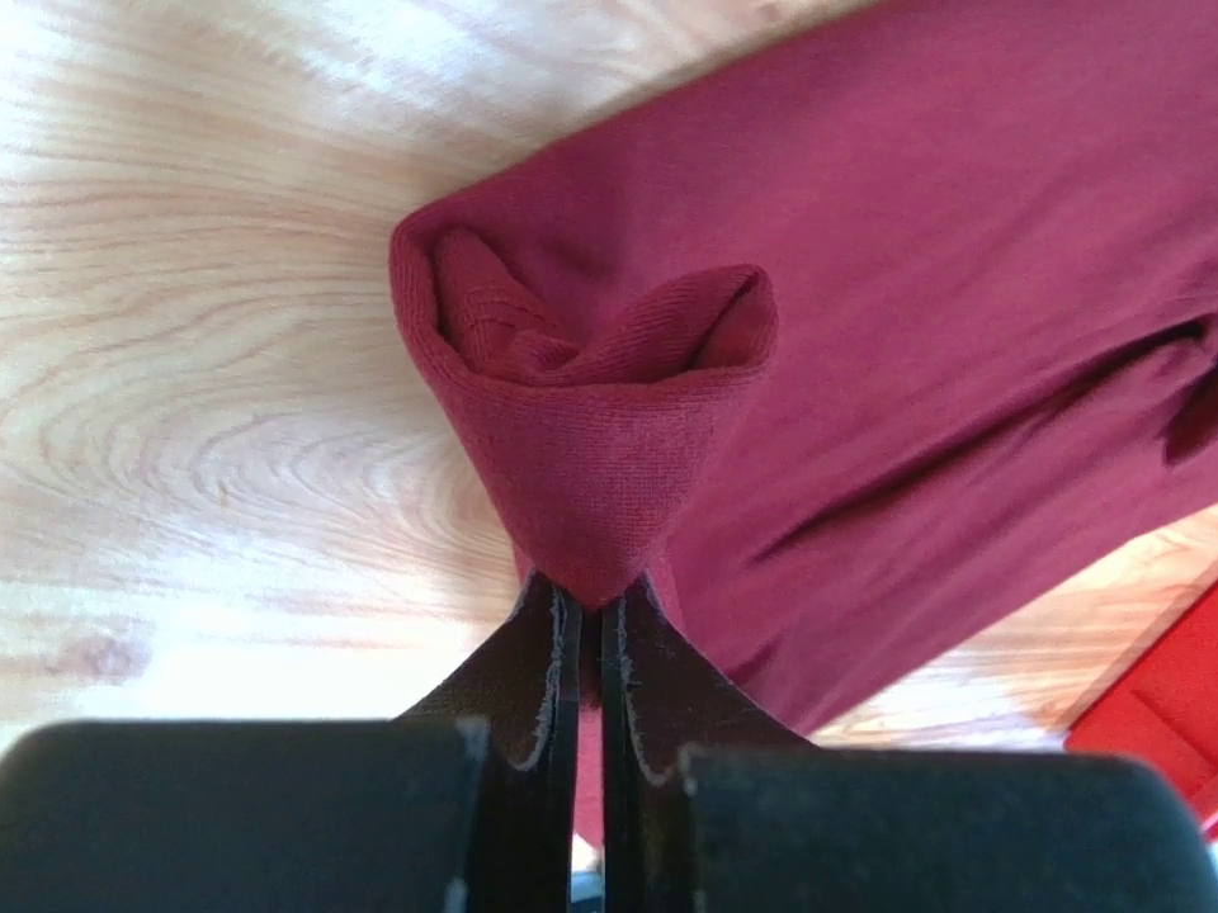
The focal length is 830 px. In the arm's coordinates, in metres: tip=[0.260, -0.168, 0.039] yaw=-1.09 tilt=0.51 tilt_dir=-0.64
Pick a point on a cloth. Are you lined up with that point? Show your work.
Cloth: at (926, 302)
Going straight down, the gripper lands at: (529, 474)
Offset right in the image ≈ 0.098 m
Offset up in the image ≈ 0.020 m
Image right, in the arm's axes = (cos(yaw), sin(yaw)) = (cos(-1.09), sin(-1.09)) = (0.462, -0.887)
Image up, in the arm's axes = (-sin(yaw), cos(yaw)) = (0.887, 0.462)
Move = offset right × image right + offset up × image up = 0.098 × (0.462, -0.887) + 0.020 × (0.887, 0.462) = (0.063, -0.078) m
Target = tip + move = (0.260, -0.168) + (0.063, -0.078) = (0.323, -0.246) m
Length of the move = √(0.063² + (-0.078)²) = 0.100 m
Lined up (within 0.02 m)? 0.100 ≥ 0.02, so no
